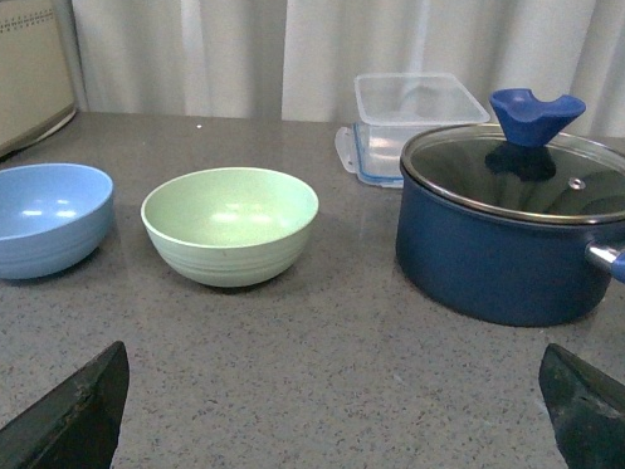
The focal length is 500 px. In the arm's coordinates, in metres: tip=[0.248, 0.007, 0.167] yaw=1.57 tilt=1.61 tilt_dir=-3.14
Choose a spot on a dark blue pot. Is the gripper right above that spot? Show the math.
Dark blue pot: at (519, 224)
Spot straight below the gripper: below the picture
Offset right in the picture ≈ 0.129 m
Offset up in the picture ≈ 0.189 m
Picture right, in the arm's axes = (cos(yaw), sin(yaw)) = (cos(1.57), sin(1.57)) = (0.001, 1.000)
Picture up, in the arm's axes = (-sin(yaw), cos(yaw)) = (-1.000, 0.001)
Move = offset right × picture right + offset up × picture up = 0.129 × (0.001, 1.000) + 0.189 × (-1.000, 0.001) = (-0.189, 0.129) m
New position = tip + move = (0.248, 0.007) + (-0.189, 0.129) = (0.059, 0.136) m
Length of the move = √((-0.189)² + 0.129²) = 0.229 m
Lined up (within 0.02 m)? 0.229 ≥ 0.02, so no
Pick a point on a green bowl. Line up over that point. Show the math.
Green bowl: at (229, 224)
Spot straight below the gripper: below the picture
Offset right in the picture ≈ -0.060 m
Offset up in the picture ≈ 0.315 m
Picture right, in the arm's axes = (cos(yaw), sin(yaw)) = (cos(1.57), sin(1.57)) = (0.001, 1.000)
Picture up, in the arm's axes = (-sin(yaw), cos(yaw)) = (-1.000, 0.001)
Move = offset right × picture right + offset up × picture up = -0.060 × (0.001, 1.000) + 0.315 × (-1.000, 0.001) = (-0.315, -0.060) m
New position = tip + move = (0.248, 0.007) + (-0.315, -0.060) = (-0.067, -0.053) m
Length of the move = √((-0.315)² + (-0.060)²) = 0.321 m
Lined up already (within 0.02 m)? 0.321 ≥ 0.02, so no
